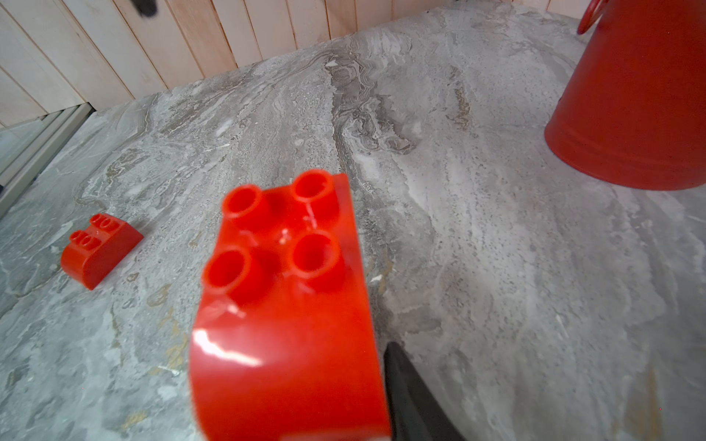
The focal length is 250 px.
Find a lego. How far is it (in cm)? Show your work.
Position in the image: (99, 245)
Opposite edges: (80, 230), (115, 265)
Size in pixels = √((115 - 80)² + (265 - 230)²) = 49 px
Real size ≈ 3.6 cm
Distance from the camera = focal length · real size / size in pixels = 250 · 3.6 / 49 = 18.4 cm
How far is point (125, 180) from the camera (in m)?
0.271
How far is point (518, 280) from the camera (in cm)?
13.4
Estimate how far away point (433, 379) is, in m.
0.114
